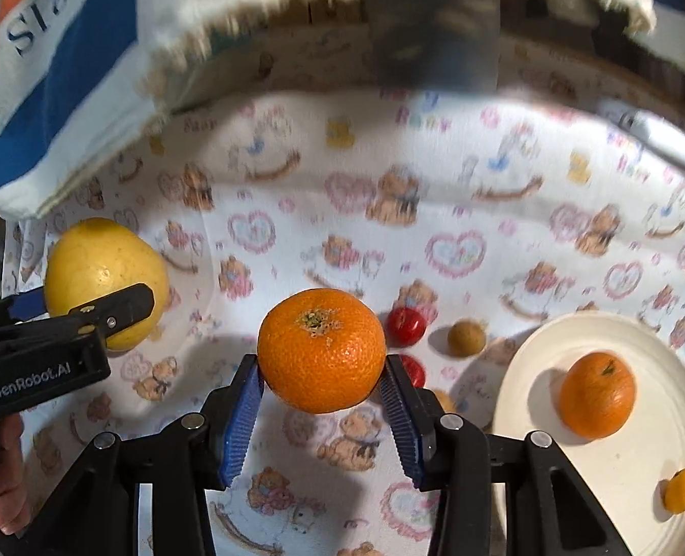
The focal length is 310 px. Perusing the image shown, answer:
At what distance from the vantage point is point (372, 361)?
103mm

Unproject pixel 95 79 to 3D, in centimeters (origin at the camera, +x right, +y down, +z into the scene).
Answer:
(-12.6, -10.5, 9.8)

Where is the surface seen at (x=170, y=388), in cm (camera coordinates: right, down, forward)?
(-10.8, 7.1, 16.8)

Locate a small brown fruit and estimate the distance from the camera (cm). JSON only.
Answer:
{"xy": [467, 338], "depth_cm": 17.4}

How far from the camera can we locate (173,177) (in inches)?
7.43

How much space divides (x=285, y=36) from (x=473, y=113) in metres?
0.207

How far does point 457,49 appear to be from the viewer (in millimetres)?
124

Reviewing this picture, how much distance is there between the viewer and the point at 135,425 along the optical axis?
14.3 centimetres

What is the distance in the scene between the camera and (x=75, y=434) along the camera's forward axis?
0.421 feet

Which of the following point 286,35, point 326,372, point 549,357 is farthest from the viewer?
point 286,35

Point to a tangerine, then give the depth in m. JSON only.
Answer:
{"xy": [322, 345], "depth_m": 0.098}

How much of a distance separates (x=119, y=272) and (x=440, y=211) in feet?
0.582

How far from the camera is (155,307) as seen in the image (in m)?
0.154

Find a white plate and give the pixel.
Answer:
(626,497)

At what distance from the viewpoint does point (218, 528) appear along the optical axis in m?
0.102

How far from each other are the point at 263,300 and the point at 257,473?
0.409 ft

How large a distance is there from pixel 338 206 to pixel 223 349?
0.120 m

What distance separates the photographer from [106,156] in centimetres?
12.1

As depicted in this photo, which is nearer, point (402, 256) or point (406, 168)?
point (406, 168)

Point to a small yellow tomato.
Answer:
(682,489)

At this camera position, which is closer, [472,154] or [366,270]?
[472,154]
